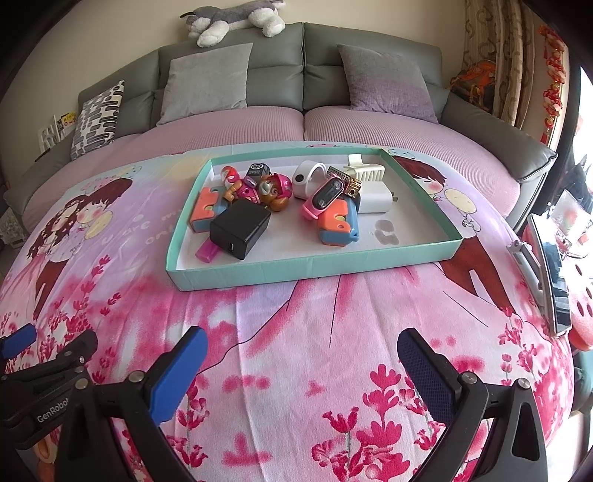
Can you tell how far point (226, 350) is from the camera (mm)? I'd estimate 155 mm.
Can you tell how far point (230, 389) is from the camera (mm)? I'd estimate 134 mm.
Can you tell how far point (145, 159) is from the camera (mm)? I'd estimate 473 mm.
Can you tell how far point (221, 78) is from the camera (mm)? I'd estimate 669 mm.
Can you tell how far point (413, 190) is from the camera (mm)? I'd estimate 276 mm.
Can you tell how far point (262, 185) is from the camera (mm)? I'd estimate 245 mm.
